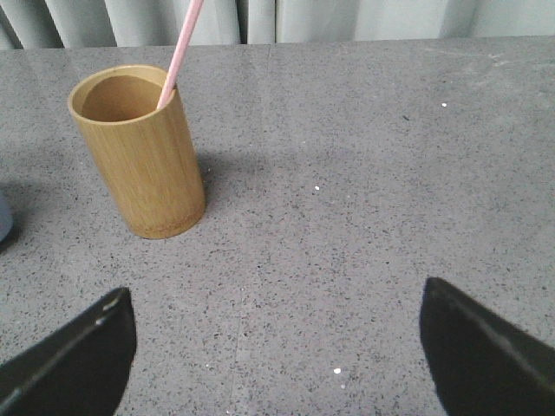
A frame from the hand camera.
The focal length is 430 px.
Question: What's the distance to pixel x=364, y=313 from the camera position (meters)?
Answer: approximately 0.326 metres

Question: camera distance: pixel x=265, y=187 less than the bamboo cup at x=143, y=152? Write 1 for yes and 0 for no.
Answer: 0

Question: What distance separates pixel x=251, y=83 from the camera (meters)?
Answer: approximately 0.560 metres

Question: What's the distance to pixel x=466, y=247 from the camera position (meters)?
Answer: approximately 0.364 metres

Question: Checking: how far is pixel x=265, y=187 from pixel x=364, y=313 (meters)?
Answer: approximately 0.159 metres

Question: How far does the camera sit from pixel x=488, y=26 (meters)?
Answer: approximately 0.635 metres

